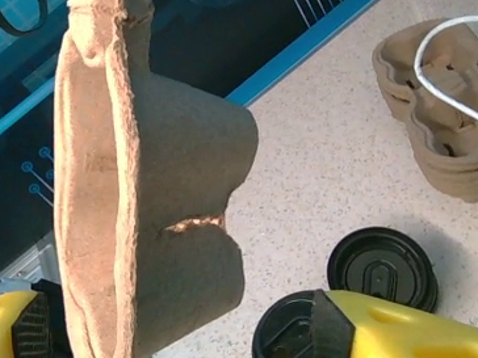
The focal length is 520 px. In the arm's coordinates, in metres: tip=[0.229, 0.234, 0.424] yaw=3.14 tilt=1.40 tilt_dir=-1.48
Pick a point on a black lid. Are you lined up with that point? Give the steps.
Black lid: pixel (377, 262)
Where the gripper would land, going straight down: below the picture
Offset right in the picture: about 0.007 m
Offset up in the picture: about 0.249 m
Picture right, in the arm's axes = (cos(yaw), sin(yaw)) = (cos(3.14), sin(3.14)) = (-1.000, 0.002)
Picture up, in the arm's axes = (-sin(yaw), cos(yaw)) = (-0.002, -1.000)
Move = offset right * picture right + offset up * picture up = 0.007 * (-1.000, 0.002) + 0.249 * (-0.002, -1.000) = (-0.007, -0.249) m
Goal = tip + move = (0.229, 0.234) + (-0.007, -0.249) = (0.222, -0.015) m
Distance to move = sqrt((-0.007)^2 + (-0.249)^2) = 0.249 m
Lined up (within 0.02 m)? 0.249 >= 0.02, so no
